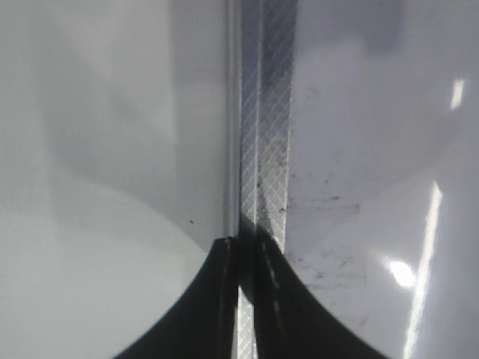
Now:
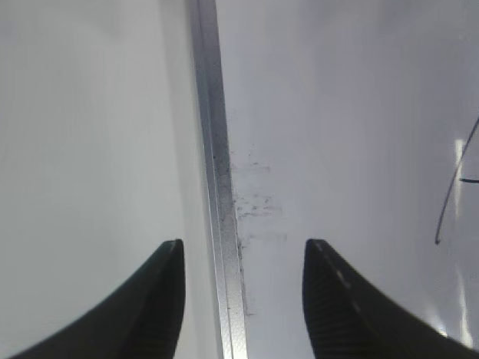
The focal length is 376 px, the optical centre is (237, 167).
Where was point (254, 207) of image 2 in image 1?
[319, 274]
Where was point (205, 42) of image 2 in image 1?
out of view
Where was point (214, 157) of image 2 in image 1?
[257, 183]
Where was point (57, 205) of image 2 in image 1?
out of view
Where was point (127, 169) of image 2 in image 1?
[69, 200]
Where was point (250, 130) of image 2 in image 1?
[338, 132]
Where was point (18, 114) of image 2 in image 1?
out of view
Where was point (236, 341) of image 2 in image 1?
out of view
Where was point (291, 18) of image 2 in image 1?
out of view
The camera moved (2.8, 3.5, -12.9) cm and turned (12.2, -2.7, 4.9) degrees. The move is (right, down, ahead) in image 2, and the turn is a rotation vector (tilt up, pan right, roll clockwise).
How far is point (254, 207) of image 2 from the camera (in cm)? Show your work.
Match in image 1: (319, 274)
Lens distortion: small
Without the rotation = (319, 274) rotated by (-12.2, 2.7, -4.9) degrees = (359, 360)
Parallax in y = 360 - 207 = 153 px
Pixels from centre = 360 - 167 = 193 px
Depth = (focal length × move down - pixels from centre × move ahead) / parallax = (376 × 3.5 - 193 × (-12.9)) / 153 = (1316 - (-2489.7)) / 153 = 3805.7 / 153 = 24.9 cm
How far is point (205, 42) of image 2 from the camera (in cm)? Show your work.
Match in image 1: out of view, so can't triangulate
Estimated depth ≈ 23.2 cm
